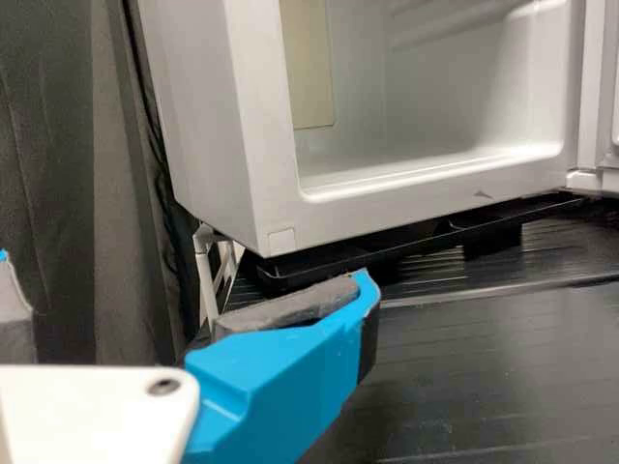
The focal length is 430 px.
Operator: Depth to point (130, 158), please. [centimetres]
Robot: ~74.4 centimetres.
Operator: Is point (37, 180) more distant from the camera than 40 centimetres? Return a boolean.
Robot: True
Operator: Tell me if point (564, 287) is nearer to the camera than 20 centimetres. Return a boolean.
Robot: False
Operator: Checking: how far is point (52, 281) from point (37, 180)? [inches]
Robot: ~6.4 inches.
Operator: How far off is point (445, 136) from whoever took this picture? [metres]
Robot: ~0.550 metres.
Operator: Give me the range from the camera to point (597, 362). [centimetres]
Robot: ~21.2 centimetres.
